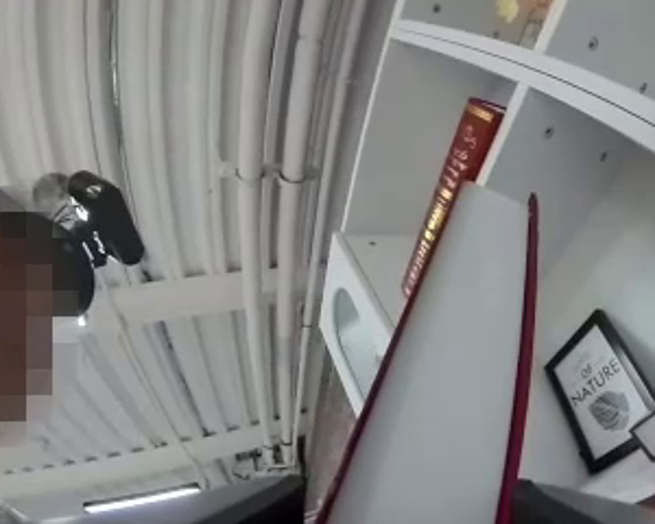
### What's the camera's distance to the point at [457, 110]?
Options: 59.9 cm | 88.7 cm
59.9 cm

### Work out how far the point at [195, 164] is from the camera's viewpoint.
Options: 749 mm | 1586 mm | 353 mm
1586 mm

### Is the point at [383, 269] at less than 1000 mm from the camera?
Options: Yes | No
Yes

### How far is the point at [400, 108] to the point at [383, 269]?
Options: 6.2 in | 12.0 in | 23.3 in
12.0 in

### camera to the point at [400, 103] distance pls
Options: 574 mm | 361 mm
574 mm

